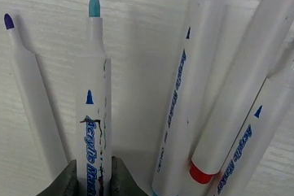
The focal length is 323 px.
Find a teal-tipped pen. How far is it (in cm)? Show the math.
Position in the image: (92, 106)
Opposite edges: (76, 146), (111, 146)
Apparent size = 111 - 76 = 35 px
True size ~ 1.2 cm
Depth = focal length * true size / apparent size = 323 * 1.2 / 35 = 11.1 cm
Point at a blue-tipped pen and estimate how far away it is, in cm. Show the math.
Position in the image: (196, 73)
Opposite edges: (177, 70), (209, 77)
Apparent size = sqrt((209 - 177)**2 + (77 - 70)**2) = 33 px
True size ~ 1.3 cm
Depth = focal length * true size / apparent size = 323 * 1.3 / 33 = 12.7 cm
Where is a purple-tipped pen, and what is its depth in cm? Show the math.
Position in the image: (30, 88)
Opposite edges: (21, 99), (46, 91)
Apparent size = sqrt((46 - 21)**2 + (99 - 91)**2) = 26 px
True size ~ 1.2 cm
Depth = focal length * true size / apparent size = 323 * 1.2 / 26 = 14.9 cm
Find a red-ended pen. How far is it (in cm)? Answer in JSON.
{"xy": [252, 66], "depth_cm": 12.4}
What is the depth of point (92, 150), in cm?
10.9
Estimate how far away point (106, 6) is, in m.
0.137
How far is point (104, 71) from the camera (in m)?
0.106
